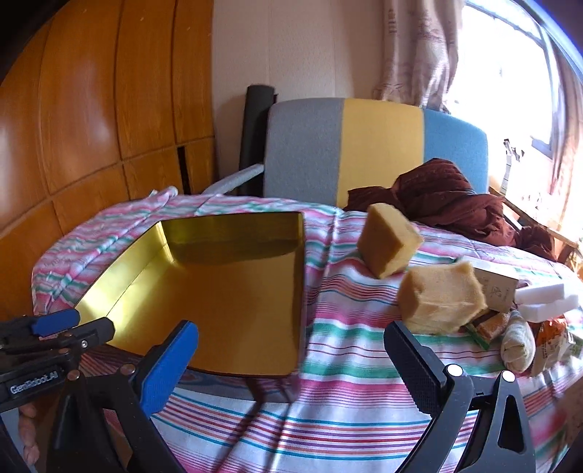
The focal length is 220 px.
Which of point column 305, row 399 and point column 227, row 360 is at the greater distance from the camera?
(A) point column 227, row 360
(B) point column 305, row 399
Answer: (A)
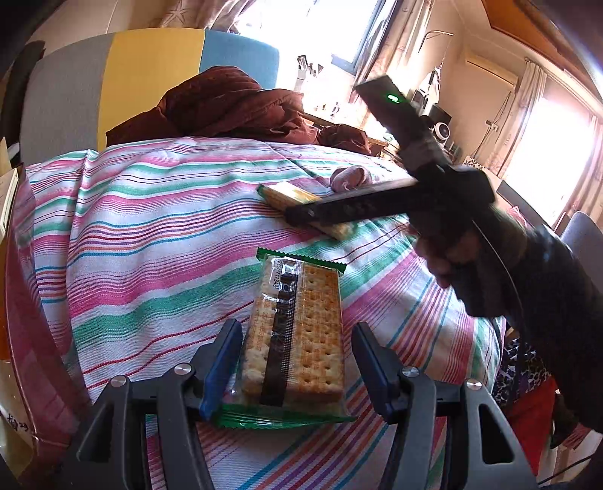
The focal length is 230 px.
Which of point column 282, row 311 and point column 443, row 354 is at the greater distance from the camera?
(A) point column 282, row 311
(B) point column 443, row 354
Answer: (B)
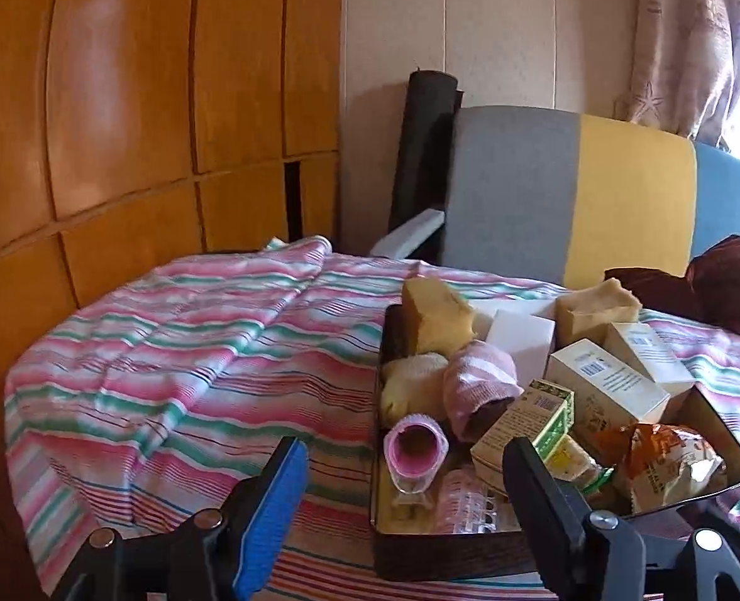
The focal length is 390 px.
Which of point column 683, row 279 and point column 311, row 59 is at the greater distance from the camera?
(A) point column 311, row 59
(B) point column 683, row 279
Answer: (A)
